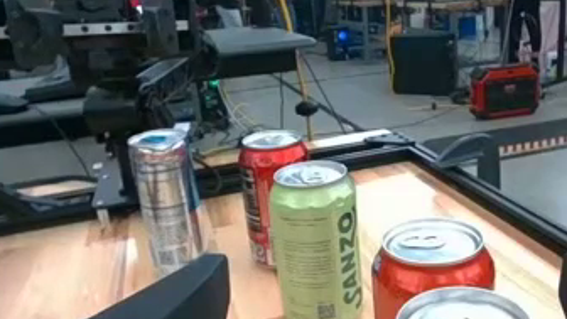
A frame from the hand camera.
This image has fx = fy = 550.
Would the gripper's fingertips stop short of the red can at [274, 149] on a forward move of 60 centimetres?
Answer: no
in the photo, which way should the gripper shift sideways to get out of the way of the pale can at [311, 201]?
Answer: right
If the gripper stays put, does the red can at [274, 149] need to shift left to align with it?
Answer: no
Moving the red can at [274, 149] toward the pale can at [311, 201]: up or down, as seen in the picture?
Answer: down
